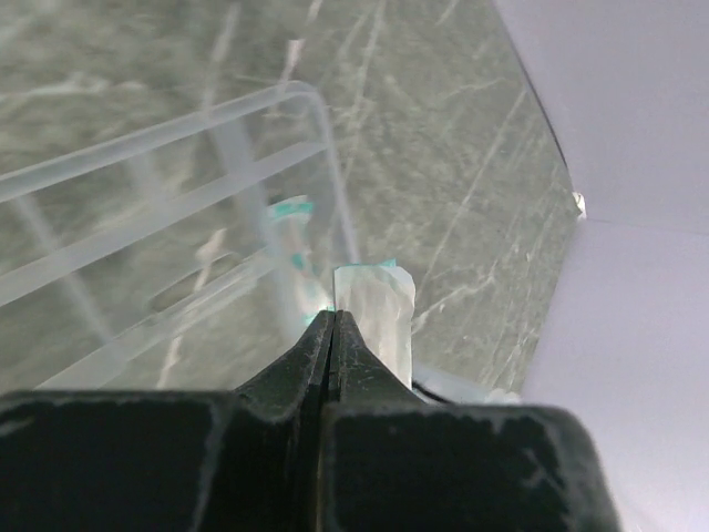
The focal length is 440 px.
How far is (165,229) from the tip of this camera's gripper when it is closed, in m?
0.116

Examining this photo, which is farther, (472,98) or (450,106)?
(472,98)

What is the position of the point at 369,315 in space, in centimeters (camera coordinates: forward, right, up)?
(15.7, 0.6, -1.7)

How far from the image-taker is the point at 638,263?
2.274ft

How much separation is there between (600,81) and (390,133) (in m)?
0.286

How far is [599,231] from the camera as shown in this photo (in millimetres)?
743

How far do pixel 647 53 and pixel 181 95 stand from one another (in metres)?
0.418

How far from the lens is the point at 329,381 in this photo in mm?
88

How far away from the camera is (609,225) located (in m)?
0.736

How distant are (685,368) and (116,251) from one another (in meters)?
0.737

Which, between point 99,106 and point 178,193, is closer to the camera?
point 99,106

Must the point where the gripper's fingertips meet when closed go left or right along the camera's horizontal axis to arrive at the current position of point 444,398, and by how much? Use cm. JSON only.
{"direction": "right", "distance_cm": 5.6}

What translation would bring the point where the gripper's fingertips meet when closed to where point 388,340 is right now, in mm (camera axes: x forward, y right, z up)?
(11, 12, -8)

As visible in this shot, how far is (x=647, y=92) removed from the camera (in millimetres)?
442

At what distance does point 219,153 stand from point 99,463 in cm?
21.0

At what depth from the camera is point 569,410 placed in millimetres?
683

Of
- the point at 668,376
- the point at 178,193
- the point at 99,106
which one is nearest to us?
the point at 99,106

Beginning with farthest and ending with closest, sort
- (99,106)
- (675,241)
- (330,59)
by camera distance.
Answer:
(675,241)
(330,59)
(99,106)

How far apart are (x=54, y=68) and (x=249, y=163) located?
0.094 metres

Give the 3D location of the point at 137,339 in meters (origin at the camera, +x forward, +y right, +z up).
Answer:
(0.210, -0.105, -0.035)

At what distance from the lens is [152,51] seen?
0.187 metres

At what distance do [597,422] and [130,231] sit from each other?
70.8 centimetres

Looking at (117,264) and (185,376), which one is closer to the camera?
(117,264)

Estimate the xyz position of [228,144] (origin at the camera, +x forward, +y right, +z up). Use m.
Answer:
(0.224, -0.064, 0.064)

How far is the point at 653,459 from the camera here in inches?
23.83

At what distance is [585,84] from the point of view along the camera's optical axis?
1.527 feet

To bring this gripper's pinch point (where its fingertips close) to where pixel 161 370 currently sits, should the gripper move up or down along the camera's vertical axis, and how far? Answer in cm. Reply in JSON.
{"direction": "down", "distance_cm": 3.4}
